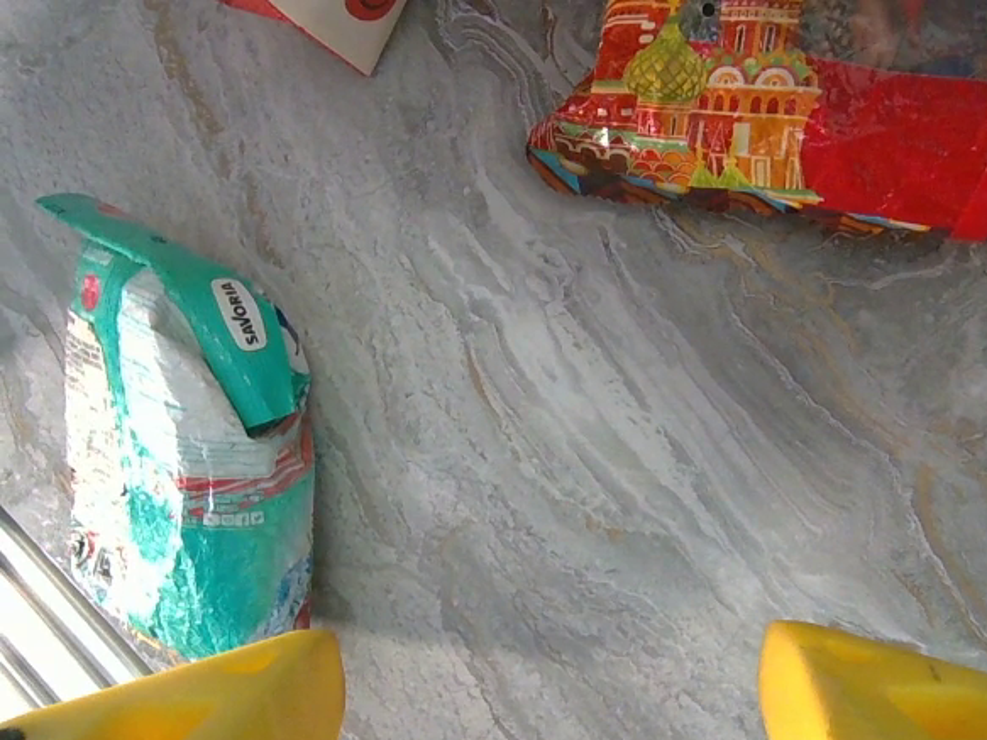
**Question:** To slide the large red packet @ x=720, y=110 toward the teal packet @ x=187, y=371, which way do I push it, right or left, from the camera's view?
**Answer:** Left.

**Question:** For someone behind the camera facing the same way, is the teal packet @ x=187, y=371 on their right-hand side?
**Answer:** No.

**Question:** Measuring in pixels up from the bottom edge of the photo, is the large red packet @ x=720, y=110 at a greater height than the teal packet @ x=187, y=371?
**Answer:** Yes.

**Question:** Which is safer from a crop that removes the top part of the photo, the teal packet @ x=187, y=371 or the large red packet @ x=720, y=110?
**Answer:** The teal packet.

